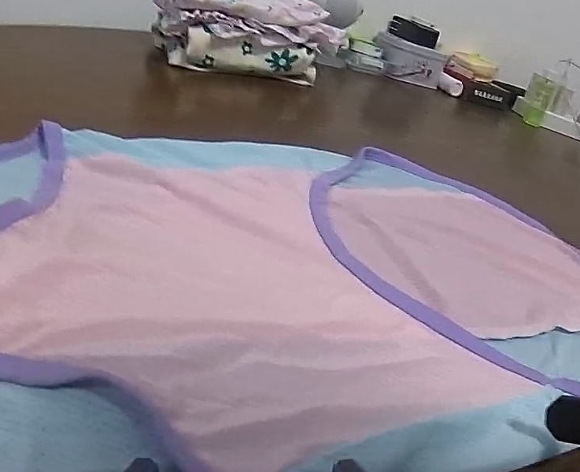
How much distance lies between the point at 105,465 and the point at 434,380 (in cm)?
14.9

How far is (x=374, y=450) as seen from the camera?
0.662ft

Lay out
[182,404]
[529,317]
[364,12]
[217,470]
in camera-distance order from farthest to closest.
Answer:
[364,12]
[529,317]
[182,404]
[217,470]

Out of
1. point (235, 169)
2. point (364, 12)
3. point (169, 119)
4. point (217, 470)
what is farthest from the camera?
point (364, 12)

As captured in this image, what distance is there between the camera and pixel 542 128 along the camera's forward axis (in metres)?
0.982

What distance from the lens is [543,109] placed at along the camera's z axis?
96.2cm

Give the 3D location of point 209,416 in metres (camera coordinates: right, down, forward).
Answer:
(-0.028, 0.062, 0.195)

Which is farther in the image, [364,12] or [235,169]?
[364,12]

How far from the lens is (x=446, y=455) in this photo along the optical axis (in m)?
0.210

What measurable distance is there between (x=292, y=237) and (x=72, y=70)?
1.094 feet

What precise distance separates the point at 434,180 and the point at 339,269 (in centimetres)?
20.8

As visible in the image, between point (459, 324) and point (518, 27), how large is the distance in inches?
36.67

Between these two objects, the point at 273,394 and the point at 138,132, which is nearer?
the point at 273,394

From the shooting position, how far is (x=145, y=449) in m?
0.175

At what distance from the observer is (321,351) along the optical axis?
245 mm

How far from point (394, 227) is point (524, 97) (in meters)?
0.769

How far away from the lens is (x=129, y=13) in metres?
0.760

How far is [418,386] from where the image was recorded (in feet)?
0.798

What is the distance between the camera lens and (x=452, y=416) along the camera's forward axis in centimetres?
23.2

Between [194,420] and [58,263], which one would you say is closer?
[194,420]

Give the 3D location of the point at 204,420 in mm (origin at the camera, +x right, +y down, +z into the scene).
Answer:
(-29, 63, 193)

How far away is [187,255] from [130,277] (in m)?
0.037

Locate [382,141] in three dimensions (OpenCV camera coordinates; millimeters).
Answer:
(90, -93, 563)
